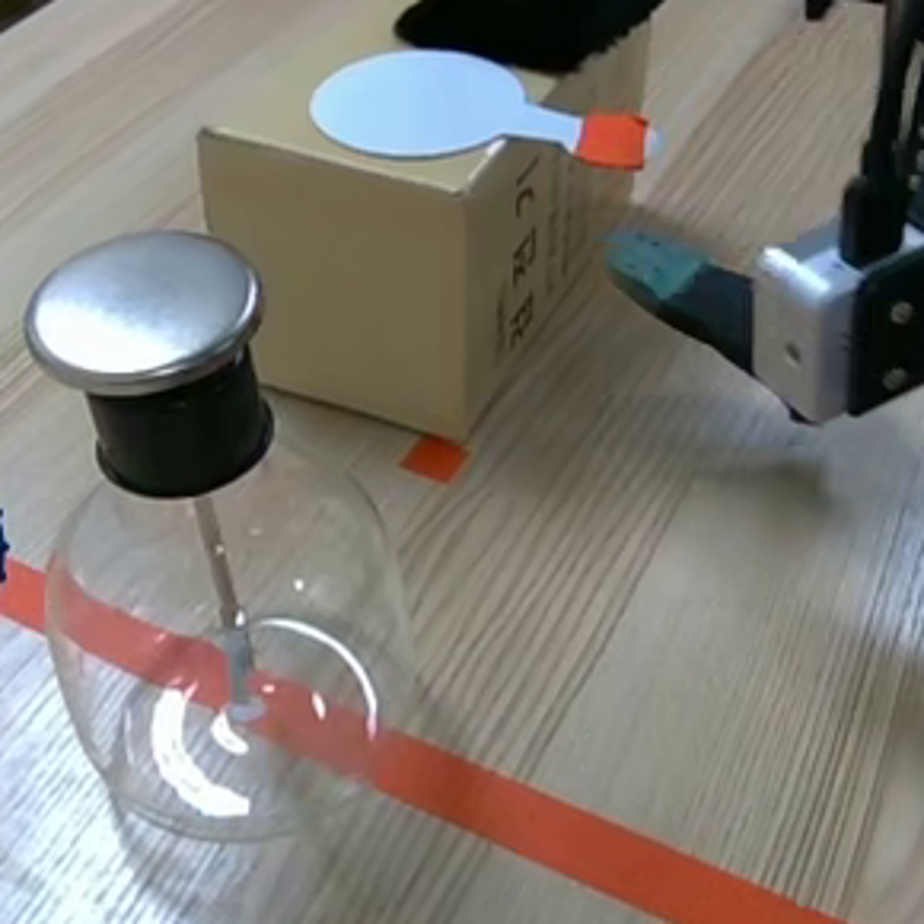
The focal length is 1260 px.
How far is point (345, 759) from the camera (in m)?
0.328
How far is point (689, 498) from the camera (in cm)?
41.7
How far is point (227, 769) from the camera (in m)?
0.312
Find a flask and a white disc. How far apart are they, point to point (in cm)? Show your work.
Flask: at (231, 622), depth ≈ 29.1 cm
White disc: at (412, 103), depth ≈ 40.7 cm
Difference across the image ≈ 16.1 cm
Depth difference = 40.7 - 29.1 = 11.6 cm
Straight-line distance = √(difference across the image² + depth difference²) = √(16.1² + 11.6²) = 19.8 cm
